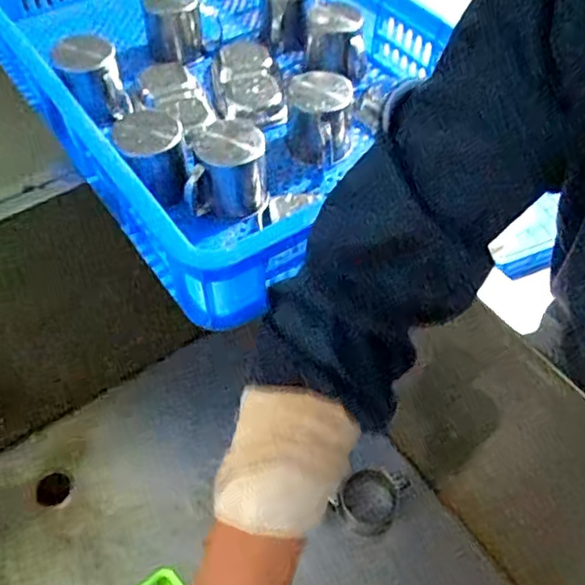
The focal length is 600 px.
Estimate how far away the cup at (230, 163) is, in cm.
58.6
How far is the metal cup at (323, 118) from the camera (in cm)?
63.3
